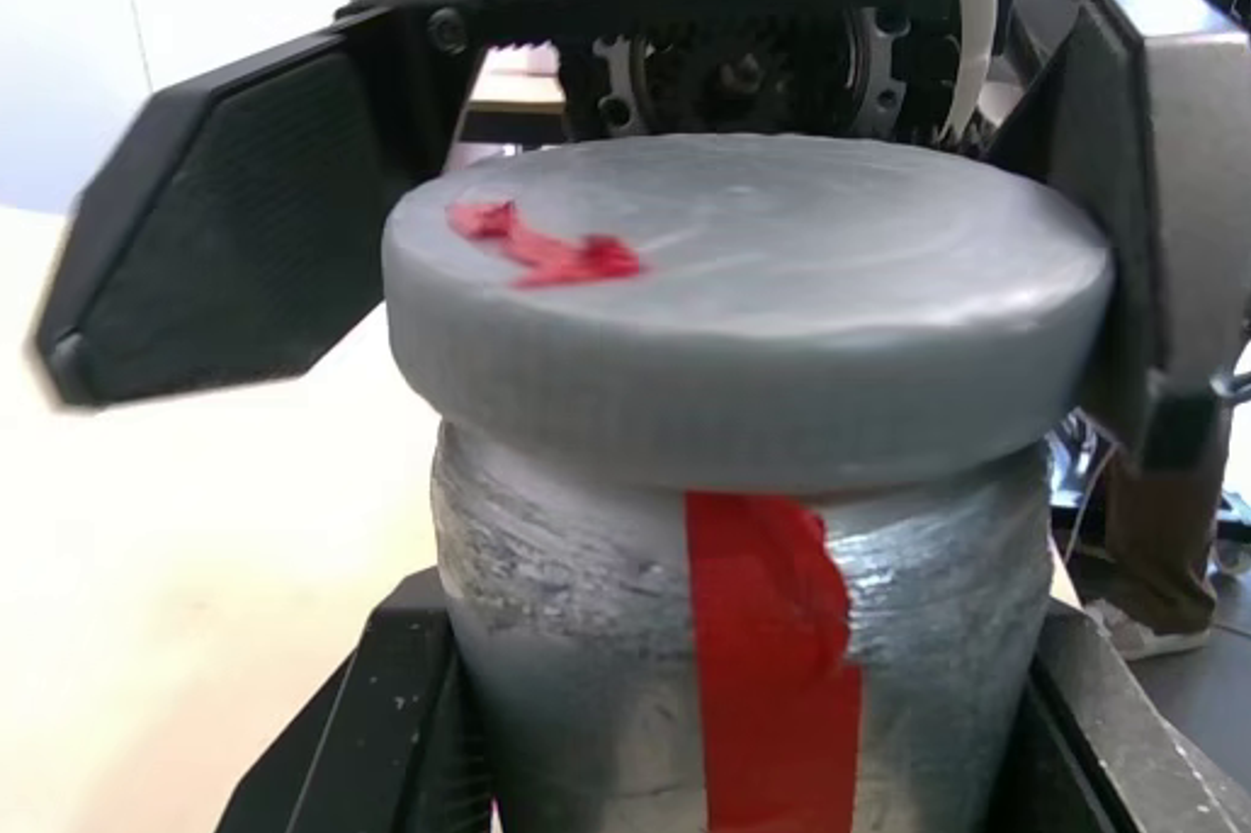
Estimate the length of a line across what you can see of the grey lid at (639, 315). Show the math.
Actual size ≈ 4.5 cm
Edge pixels: (389, 315), (1101, 315)
Size in the image = 1101 - 389 = 712 px
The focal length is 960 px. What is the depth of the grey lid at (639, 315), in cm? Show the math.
Depth = focal length * actual size / size in the image = 960 * 4.5 / 712 = 6.1 cm
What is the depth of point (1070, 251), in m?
0.063
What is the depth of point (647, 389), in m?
0.053
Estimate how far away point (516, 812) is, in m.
0.077
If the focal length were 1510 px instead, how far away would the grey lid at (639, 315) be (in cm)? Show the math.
Depth = focal length * actual size / size in the image = 1510 * 4.5 / 712 = 9.5 cm
